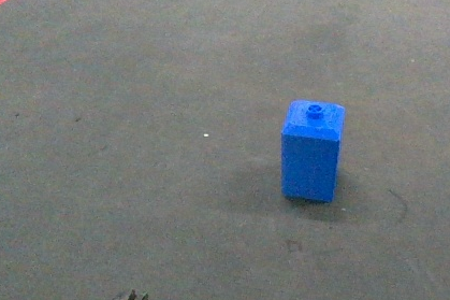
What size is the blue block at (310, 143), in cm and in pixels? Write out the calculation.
Real span ≈ 8.2 cm
Edges: (304, 198), (316, 102)
Span in the image = sqrt((316 - 304)^2 + (198 - 102)^2) = 97 px
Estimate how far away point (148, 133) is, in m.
0.444
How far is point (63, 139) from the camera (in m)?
0.438
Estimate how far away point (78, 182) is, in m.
0.392
